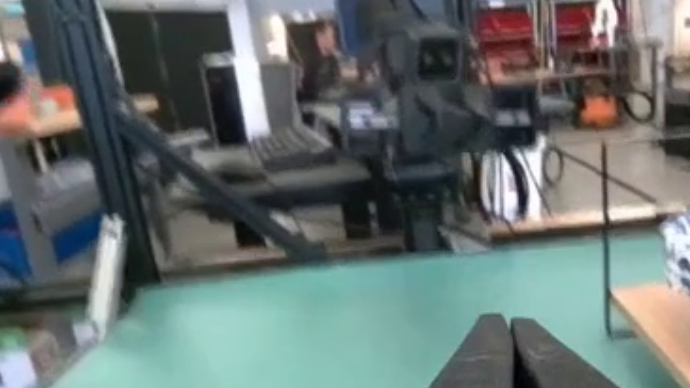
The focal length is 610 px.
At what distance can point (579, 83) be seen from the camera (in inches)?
170.51

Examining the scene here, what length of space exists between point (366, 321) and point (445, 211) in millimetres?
223

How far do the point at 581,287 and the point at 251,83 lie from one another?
165.0cm

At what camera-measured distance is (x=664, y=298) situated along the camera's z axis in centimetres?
48.6

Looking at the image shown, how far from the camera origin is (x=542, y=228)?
2.707 ft

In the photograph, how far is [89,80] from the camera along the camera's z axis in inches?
31.79

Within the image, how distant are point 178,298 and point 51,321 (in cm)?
14.0

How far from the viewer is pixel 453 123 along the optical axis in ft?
1.780

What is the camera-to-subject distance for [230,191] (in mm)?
844

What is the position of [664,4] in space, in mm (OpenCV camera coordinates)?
(2294, -1379, 4148)

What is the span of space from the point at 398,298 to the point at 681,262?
0.344 metres

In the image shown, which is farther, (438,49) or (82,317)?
(82,317)

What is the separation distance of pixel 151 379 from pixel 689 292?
0.473 meters

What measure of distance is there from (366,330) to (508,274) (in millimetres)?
205

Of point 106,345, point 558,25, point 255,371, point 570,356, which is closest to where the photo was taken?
point 570,356

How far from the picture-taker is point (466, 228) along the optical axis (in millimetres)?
807

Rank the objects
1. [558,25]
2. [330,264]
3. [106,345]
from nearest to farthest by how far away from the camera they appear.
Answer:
1. [106,345]
2. [330,264]
3. [558,25]

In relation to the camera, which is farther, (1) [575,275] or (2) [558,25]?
(2) [558,25]

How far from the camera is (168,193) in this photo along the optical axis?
34.88 inches

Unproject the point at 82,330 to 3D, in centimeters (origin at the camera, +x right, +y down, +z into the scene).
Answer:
(-28.9, 15.5, 73.2)

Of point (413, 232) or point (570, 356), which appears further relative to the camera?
point (413, 232)

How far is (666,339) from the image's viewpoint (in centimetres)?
42.1

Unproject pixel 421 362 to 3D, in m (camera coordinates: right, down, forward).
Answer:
(0.070, 0.153, 0.542)
